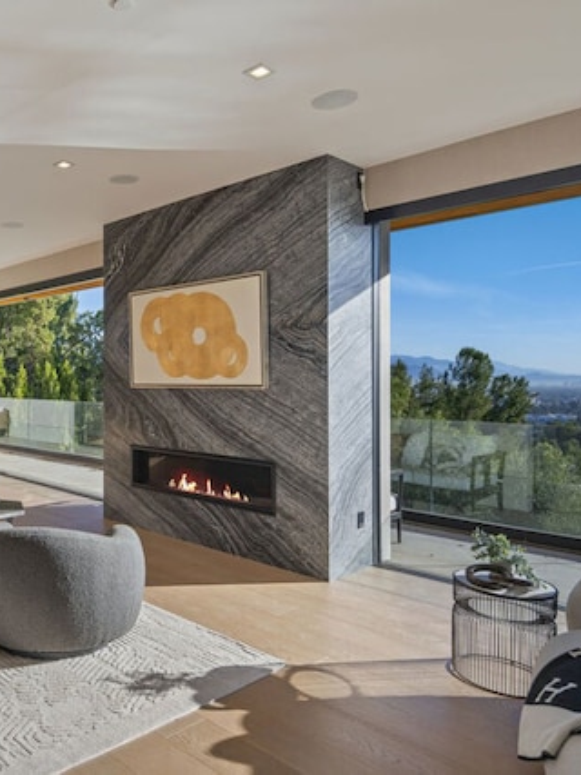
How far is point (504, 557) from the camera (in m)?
2.729
